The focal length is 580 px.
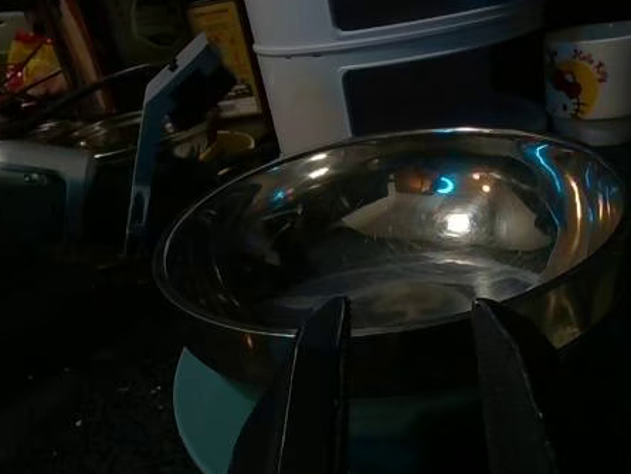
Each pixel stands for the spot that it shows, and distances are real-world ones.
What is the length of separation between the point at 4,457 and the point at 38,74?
2.372ft

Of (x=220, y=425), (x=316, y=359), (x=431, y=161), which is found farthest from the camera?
(x=431, y=161)

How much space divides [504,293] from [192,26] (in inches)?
25.11

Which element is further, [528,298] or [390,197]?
[390,197]

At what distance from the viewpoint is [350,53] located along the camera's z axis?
395mm

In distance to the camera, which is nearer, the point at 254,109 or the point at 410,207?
the point at 410,207

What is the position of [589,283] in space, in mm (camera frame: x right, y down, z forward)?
(74, 12, 148)

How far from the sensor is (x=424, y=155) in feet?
0.884

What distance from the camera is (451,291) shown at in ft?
0.737

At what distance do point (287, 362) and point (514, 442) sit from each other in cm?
3.5

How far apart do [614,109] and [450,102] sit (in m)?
0.135

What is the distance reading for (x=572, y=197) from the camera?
0.207 meters

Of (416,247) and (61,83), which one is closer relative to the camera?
(416,247)

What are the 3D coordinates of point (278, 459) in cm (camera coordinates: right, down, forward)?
(-0.4, 2.7, 7.0)

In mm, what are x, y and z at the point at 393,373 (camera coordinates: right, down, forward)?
(19, 33, 137)

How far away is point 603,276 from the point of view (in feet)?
0.494

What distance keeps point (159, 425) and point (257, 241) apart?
0.288 ft

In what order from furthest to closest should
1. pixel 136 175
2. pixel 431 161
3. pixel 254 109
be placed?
1. pixel 254 109
2. pixel 136 175
3. pixel 431 161

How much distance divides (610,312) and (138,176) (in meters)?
0.287

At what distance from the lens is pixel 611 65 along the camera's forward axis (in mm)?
402

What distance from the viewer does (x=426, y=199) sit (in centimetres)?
26.6

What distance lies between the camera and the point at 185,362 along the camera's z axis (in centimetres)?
24.8

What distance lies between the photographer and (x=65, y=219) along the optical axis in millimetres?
363
